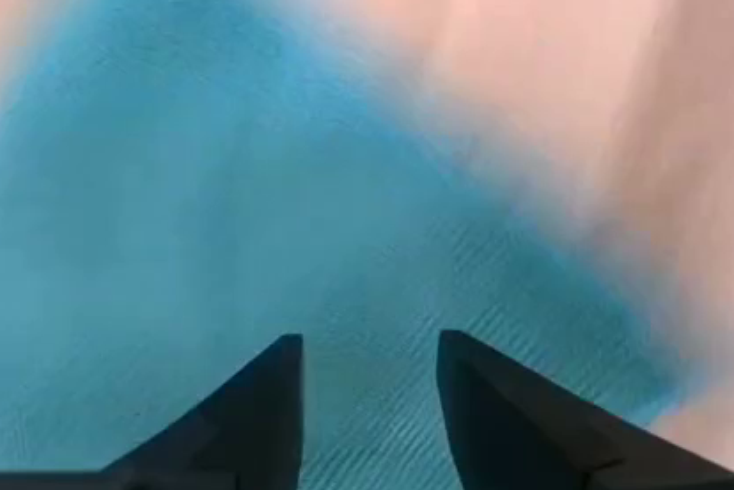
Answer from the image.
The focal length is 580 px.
Query: sideways move needed to align with the teal towel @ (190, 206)?
Result: Should be 3.6 cm left.
Query: Give the vertical distance between the gripper's pointing direction and the teal towel in the hand-mounted camera view.
Result: Looks like 2.4 cm up.
Query: The teal towel: still ahead of the fingertips after they advance 5 cm in the direction they face? (Y/N)
Result: N
